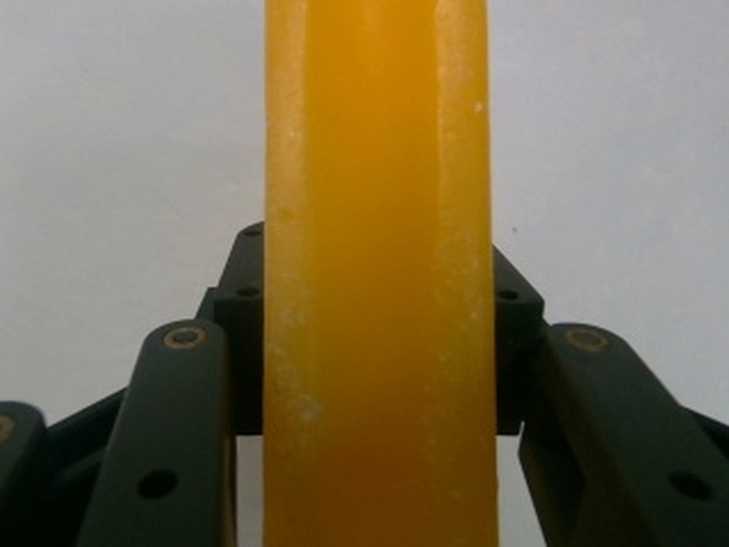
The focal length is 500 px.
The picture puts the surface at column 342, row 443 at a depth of 7.1cm.
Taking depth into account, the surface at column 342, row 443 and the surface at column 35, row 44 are 15.3cm apart.
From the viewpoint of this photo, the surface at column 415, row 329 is 7.2cm away.
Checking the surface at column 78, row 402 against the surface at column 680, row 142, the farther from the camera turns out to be the surface at column 680, row 142.
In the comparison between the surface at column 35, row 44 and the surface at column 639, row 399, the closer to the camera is the surface at column 639, row 399.
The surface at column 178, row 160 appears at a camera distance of 14.7cm.
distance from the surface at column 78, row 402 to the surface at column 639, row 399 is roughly 13.6cm
